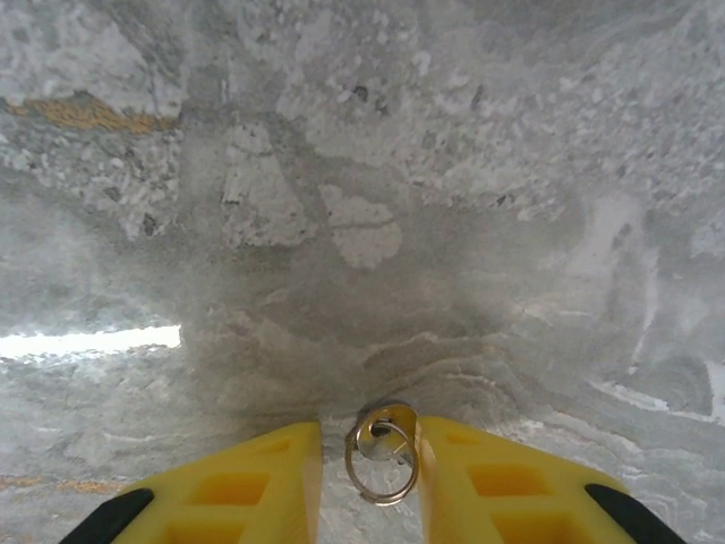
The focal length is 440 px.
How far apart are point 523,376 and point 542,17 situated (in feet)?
0.22

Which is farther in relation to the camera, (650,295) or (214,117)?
(650,295)

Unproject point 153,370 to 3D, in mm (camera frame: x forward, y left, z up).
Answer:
(80, 38, -18)

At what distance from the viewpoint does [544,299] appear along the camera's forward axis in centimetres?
8.7

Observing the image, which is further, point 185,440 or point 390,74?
point 185,440

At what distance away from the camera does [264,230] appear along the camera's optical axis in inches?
2.87

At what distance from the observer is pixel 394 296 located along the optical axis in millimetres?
82

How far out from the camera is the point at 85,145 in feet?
0.21

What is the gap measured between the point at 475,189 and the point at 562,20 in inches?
1.11

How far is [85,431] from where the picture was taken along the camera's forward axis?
3.27 inches

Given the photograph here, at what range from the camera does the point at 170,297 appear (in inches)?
2.95

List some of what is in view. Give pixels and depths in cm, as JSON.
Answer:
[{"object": "key", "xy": [385, 435], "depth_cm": 9.4}]

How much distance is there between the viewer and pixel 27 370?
7.6 centimetres

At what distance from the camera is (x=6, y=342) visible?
74 mm

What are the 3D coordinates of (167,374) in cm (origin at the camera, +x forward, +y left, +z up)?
(8.1, 3.6, -1.9)

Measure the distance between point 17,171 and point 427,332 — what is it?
0.235 feet

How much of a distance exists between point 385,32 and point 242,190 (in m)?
0.03
